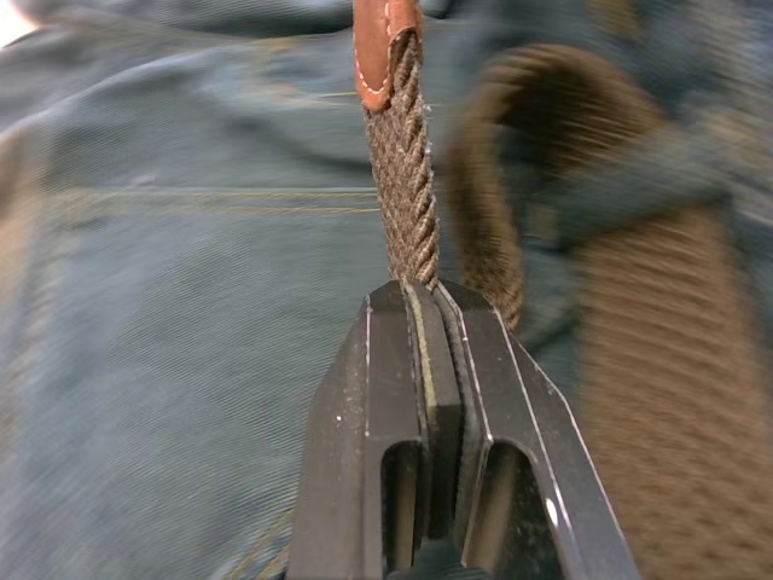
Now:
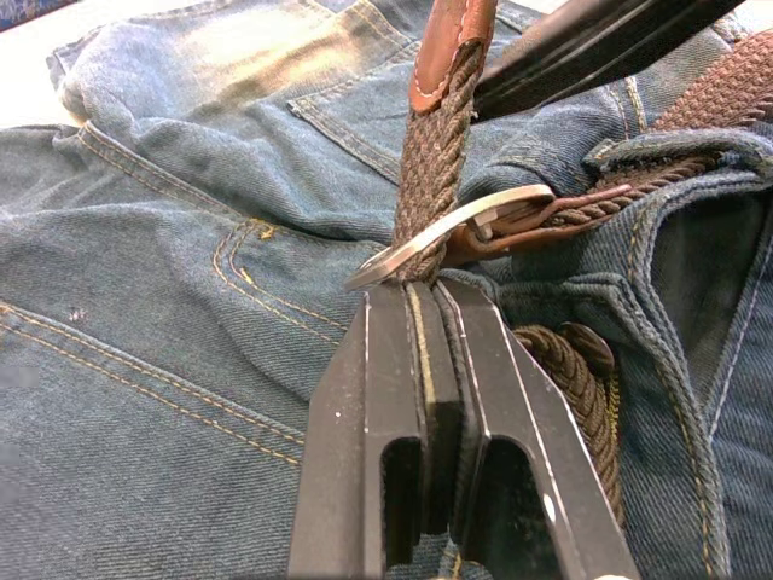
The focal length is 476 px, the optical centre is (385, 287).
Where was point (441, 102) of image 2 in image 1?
moved
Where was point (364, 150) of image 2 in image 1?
out of view
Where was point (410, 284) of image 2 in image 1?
on the gripper
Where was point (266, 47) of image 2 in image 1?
out of view
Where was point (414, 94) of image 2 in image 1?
moved
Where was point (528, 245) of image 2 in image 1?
moved
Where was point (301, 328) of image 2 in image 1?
[354, 102]
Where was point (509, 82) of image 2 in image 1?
moved
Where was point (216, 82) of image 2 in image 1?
out of view
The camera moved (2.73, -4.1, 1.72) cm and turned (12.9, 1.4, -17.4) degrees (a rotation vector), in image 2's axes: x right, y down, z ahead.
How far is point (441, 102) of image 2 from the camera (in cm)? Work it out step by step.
Same point in image 1: it moved, so can't triangulate
Depth by eye ≈ 9.3 cm
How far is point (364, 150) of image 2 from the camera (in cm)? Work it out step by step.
Same point in image 1: out of view, so can't triangulate
Depth by eye ≈ 23.4 cm
